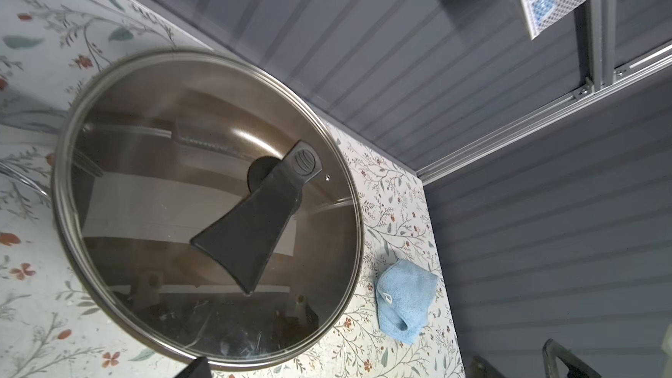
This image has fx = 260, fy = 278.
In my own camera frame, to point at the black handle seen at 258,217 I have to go up.
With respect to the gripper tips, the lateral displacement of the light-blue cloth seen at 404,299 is 114 mm right.
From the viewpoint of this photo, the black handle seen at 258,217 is 168 mm away.
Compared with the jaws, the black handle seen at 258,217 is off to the left.
